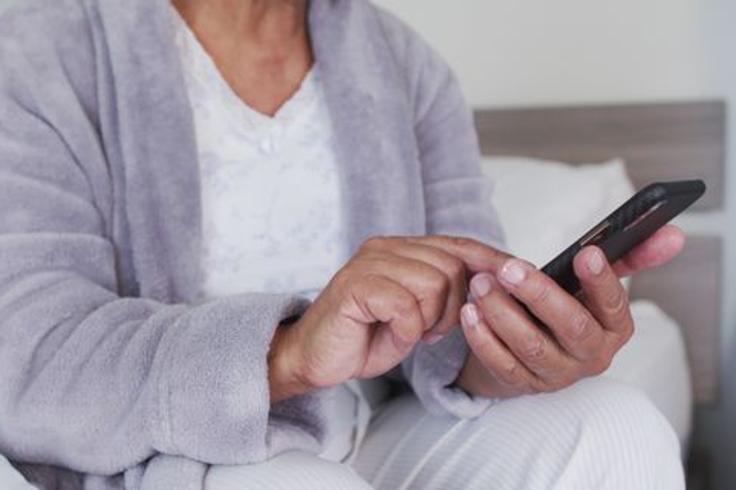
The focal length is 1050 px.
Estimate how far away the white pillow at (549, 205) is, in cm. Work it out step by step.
Opposite edges: (492, 191), (634, 191)
True span ≈ 21.5 cm
Apparent span = 634 - 492 = 142 px
Distance from the camera = focal length × true span / apparent span = 1050 × 21.5 / 142 = 159.0 cm
